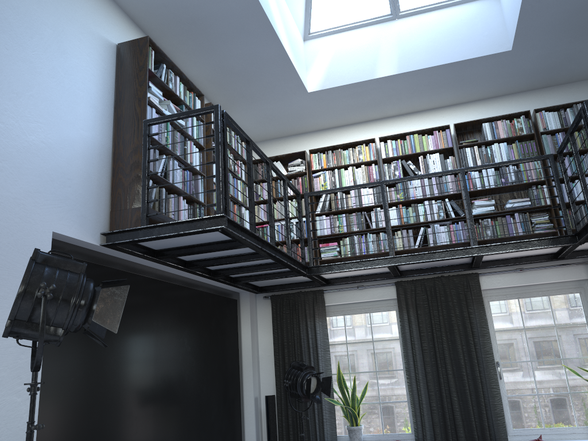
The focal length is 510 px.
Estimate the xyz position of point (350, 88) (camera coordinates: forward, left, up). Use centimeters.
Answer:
(589, -66, 129)

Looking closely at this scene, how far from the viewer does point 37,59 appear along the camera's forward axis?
128 inches

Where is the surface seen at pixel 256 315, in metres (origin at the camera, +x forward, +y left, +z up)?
(6.41, 0.47, -1.45)

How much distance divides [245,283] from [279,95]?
226 centimetres

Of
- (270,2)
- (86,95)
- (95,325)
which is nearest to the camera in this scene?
(95,325)

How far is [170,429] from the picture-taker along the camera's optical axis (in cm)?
432

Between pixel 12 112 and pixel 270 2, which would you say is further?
pixel 270 2

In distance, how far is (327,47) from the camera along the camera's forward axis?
6.01 meters

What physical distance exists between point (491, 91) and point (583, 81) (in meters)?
1.07

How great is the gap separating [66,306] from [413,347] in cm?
441

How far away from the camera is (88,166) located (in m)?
3.59

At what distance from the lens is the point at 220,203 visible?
11.2ft

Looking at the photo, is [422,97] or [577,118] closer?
[577,118]

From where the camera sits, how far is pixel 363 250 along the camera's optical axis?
19.7ft

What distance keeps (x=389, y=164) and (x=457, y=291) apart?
1.68m

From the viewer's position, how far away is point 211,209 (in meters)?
4.86

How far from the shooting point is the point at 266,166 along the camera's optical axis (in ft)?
15.3

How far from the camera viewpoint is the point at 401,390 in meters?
5.84

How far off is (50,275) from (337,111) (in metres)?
4.79

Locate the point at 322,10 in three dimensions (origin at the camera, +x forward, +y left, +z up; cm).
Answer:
(588, -33, 219)

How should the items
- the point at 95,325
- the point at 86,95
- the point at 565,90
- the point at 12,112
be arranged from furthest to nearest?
the point at 565,90 → the point at 86,95 → the point at 12,112 → the point at 95,325

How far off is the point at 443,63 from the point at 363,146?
4.55 feet

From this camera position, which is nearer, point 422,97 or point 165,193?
point 165,193
